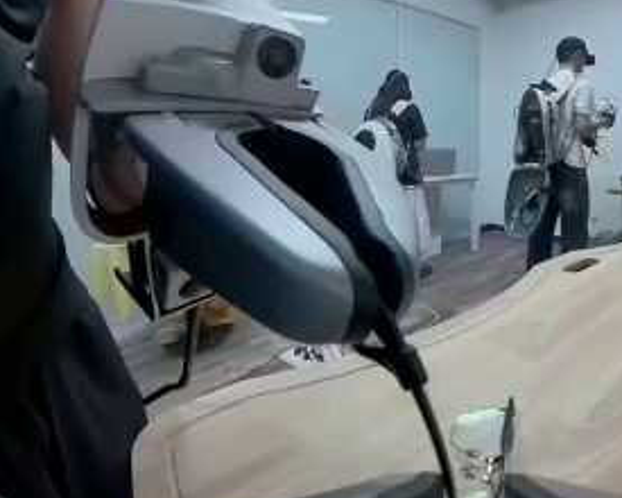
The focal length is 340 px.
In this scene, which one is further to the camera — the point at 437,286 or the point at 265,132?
the point at 437,286

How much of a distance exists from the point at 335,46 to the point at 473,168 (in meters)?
2.083

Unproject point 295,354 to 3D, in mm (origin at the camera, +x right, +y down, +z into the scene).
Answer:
(-107, 570, 1918)

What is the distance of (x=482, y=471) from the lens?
0.178 meters

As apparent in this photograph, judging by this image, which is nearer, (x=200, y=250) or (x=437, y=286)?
(x=200, y=250)

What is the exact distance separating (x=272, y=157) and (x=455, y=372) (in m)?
0.264

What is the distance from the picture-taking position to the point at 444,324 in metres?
0.393

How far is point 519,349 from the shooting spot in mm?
302

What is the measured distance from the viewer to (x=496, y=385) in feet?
0.848

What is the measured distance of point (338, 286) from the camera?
0.080m

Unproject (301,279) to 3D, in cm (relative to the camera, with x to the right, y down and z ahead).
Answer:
(-0.2, 0.7, 8.2)

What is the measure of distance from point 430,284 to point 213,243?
265.0 centimetres

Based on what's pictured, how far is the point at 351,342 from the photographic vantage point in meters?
0.084

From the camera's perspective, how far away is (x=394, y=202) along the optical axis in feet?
0.366

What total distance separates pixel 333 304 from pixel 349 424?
9.00 inches

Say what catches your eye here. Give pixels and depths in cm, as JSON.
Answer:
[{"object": "lens", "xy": [480, 433], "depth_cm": 20.8}]

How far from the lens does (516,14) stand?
3025 mm

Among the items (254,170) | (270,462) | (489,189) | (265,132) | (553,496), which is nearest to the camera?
(553,496)
